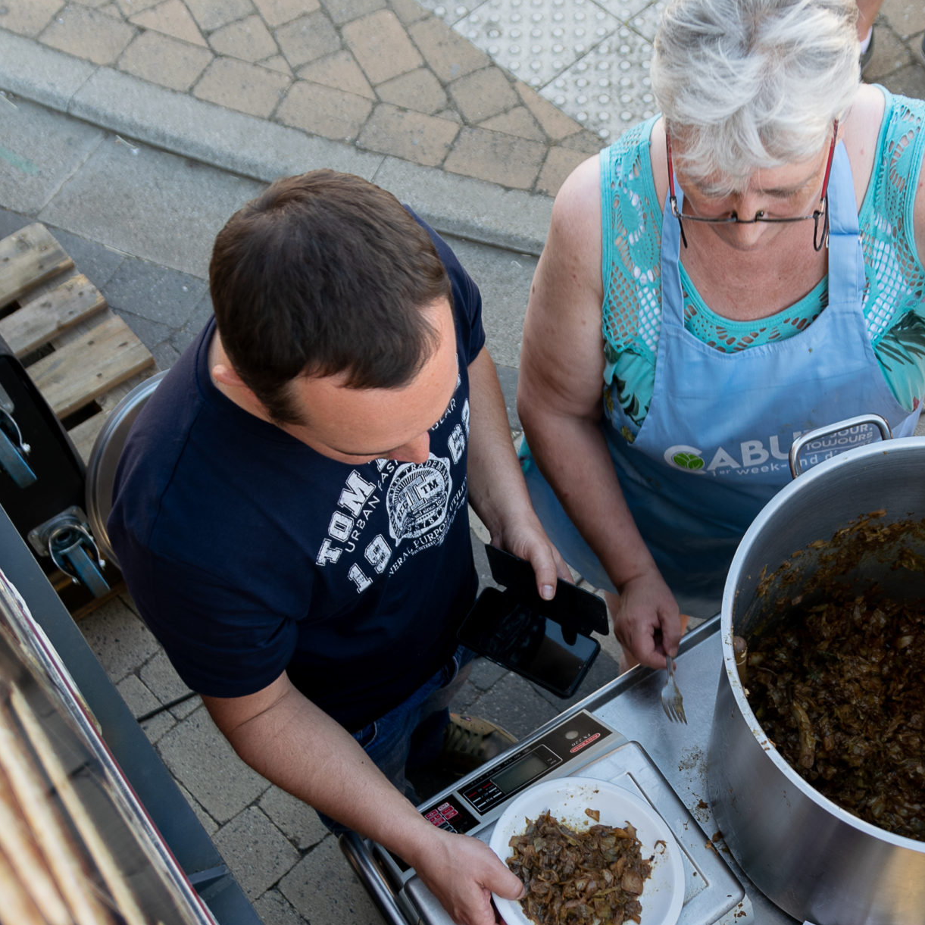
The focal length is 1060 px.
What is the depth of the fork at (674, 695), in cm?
200.2
